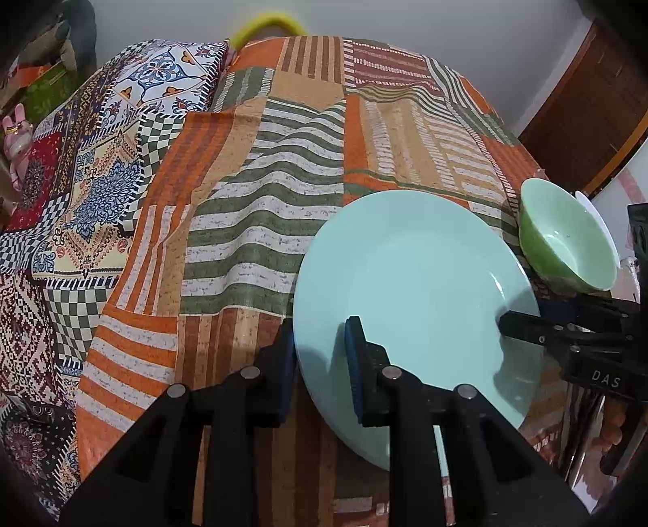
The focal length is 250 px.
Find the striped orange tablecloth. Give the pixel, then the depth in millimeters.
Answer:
[259,211], 153 millimeters

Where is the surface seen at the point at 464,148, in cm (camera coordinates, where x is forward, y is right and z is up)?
(25.3, 17.5, 14.3)

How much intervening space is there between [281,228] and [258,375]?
0.094 metres

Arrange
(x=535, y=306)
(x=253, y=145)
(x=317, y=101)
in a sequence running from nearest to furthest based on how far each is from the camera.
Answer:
(x=535, y=306) < (x=253, y=145) < (x=317, y=101)

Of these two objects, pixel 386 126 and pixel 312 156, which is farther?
pixel 386 126

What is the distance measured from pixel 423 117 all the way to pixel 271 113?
0.651 feet

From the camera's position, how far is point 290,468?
0.089 meters

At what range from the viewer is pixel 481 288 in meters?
0.155

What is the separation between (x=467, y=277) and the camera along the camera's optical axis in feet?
0.511

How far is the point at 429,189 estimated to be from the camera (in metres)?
0.195

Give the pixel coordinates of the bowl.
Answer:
(567, 239)

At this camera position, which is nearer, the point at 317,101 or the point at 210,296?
the point at 210,296

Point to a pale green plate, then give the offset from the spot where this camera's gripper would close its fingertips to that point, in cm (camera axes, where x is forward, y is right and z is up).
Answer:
[413, 284], offset (1.6, 5.5, 2.1)

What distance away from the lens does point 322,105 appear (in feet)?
0.937

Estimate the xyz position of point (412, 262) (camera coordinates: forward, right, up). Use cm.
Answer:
(15.1, 5.5, 0.0)

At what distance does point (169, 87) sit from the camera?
0.258 m

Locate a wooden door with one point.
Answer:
(587, 110)

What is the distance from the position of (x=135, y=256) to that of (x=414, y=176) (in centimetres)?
27.0

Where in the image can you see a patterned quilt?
[81, 195]

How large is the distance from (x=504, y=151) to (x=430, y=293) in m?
0.318

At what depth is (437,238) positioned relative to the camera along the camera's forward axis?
0.527ft

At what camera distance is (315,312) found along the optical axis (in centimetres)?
11.8
